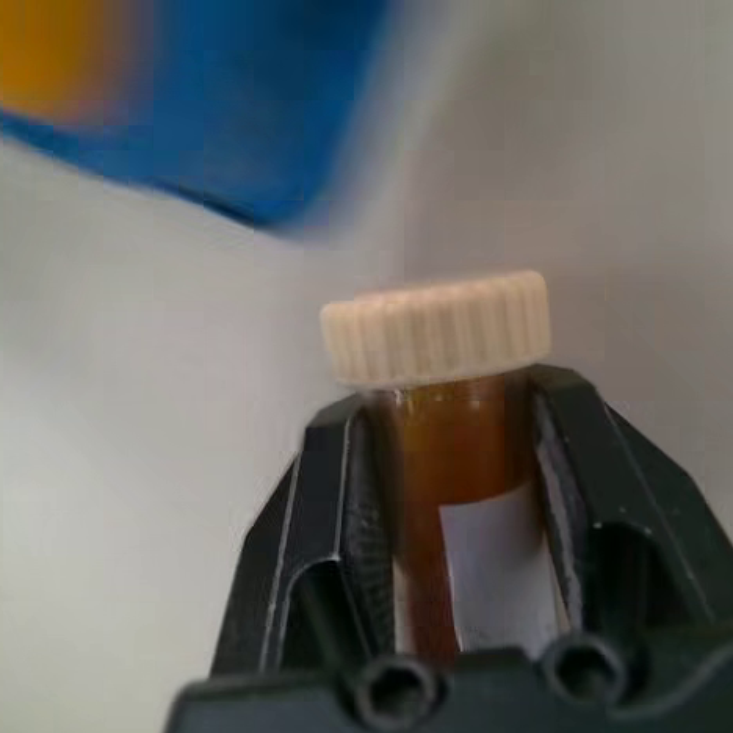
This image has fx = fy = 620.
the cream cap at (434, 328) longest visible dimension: 3.1 cm.
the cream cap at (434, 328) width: 1.4 cm.
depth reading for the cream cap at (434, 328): 8.3 cm.
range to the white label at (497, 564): 8.7 cm.
